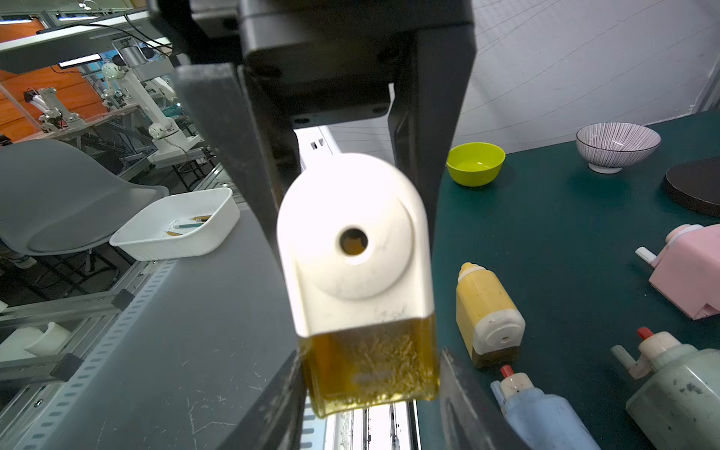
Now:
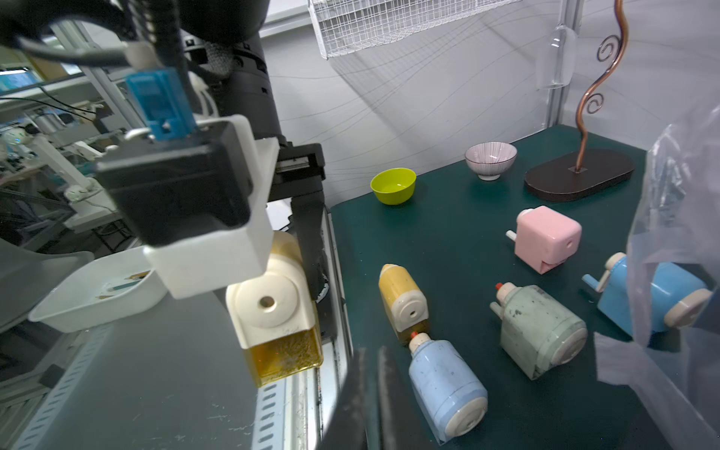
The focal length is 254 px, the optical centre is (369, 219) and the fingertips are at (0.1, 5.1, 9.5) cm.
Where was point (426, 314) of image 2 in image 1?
[519, 341]
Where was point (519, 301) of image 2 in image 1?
[699, 373]
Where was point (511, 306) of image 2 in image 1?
[678, 375]
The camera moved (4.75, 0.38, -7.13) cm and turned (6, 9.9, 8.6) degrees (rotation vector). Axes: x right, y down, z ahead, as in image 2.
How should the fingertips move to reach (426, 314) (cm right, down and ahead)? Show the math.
Same point in image 1: (519, 341)
Lens distortion: small
Corrected for the turn = (519, 341) rotated by (-6, -9.9, -8.6) degrees = (488, 342)
Parallax in x = 488 - 426 = 62 px
Pixels from centre = 488 - 369 = 119 px
Depth = (focal length × move right - pixels from centre × move ahead) / parallax = (254 × 4.75 - 119 × (-7.13)) / 62 = (1206.5 - (-848.47)) / 62 = 2054.97 / 62 = 33.1 cm
Right of the camera ≈ 7.4 cm
Down from the camera ≈ 11.6 cm
From the fingertips = (right, down, depth) - fingertips = (7.4, 11.6, 33.1) - (0.1, 5.1, 9.5) = (7.3, 6.5, 23.6) cm
Is that point where the fingertips would close? no
